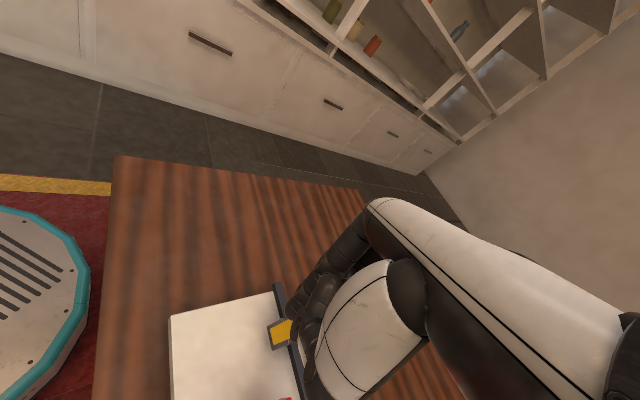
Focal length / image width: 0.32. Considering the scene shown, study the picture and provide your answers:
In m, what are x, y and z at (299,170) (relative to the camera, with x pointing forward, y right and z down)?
(2.144, -0.196, -0.281)

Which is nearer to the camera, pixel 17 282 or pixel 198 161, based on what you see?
pixel 17 282

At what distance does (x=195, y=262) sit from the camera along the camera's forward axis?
0.377 metres

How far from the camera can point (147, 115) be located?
1477mm

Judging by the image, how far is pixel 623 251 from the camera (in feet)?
9.837

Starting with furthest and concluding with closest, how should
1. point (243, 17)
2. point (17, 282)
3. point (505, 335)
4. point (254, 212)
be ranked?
point (243, 17), point (17, 282), point (254, 212), point (505, 335)

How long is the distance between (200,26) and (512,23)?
9.212ft

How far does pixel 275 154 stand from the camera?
2065 mm

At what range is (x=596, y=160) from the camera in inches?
126.56

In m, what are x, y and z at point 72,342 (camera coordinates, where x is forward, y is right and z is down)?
(0.664, -0.732, 0.421)

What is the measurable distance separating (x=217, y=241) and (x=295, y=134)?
2089 millimetres

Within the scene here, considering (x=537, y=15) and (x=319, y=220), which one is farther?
(x=537, y=15)

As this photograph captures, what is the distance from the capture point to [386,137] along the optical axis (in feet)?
9.739

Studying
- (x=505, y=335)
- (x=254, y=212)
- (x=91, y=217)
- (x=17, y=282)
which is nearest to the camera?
(x=505, y=335)

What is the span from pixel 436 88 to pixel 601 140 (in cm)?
236.0

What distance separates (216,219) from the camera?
0.445 metres

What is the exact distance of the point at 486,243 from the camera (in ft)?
0.293

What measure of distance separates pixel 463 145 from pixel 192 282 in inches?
207.24

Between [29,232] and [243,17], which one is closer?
[29,232]

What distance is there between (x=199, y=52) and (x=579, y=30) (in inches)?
211.10

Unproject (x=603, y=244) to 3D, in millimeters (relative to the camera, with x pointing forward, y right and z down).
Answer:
(3123, 3941, 619)

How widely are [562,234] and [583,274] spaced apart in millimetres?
588

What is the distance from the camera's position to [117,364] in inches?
10.35
